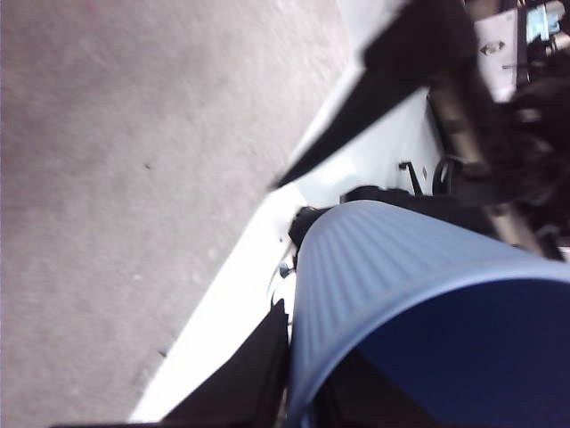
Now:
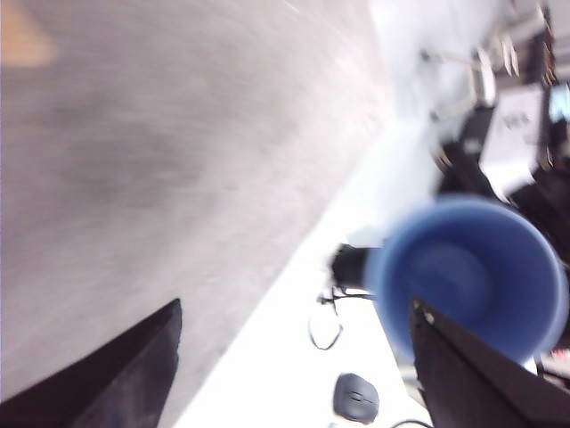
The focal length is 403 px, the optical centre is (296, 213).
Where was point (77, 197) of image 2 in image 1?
out of view
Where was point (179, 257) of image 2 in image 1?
[90, 257]
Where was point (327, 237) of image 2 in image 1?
[284, 203]
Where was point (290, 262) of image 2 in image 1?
[241, 238]
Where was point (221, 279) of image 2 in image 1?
[152, 273]
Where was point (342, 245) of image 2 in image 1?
[300, 208]
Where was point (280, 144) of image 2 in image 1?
[210, 105]
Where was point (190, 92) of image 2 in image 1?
[74, 55]
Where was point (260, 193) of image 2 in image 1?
[191, 166]
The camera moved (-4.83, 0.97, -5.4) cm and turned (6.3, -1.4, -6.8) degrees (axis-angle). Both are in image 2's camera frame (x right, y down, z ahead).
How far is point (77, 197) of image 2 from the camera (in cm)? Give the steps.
Match in image 1: out of view, so can't triangulate
Depth by eye ≈ 29.1 cm
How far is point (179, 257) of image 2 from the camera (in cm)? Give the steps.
Match in image 1: (90, 257)
Lens distortion: small
Without the rotation = (90, 257) rotated by (-6.3, 1.4, 6.8) degrees = (93, 277)
Parallax in x = 93 - 179 = -86 px
Pixels from centre = 93 - 296 = -203 px
Depth = (focal length · move right - pixels from centre · move ahead) / parallax = (403 · (-4.83) - (-203) · (-5.4)) / (-86) = (-1946.49 - 1096.2) / (-86) = -3042.69 / (-86) = 35.4 cm
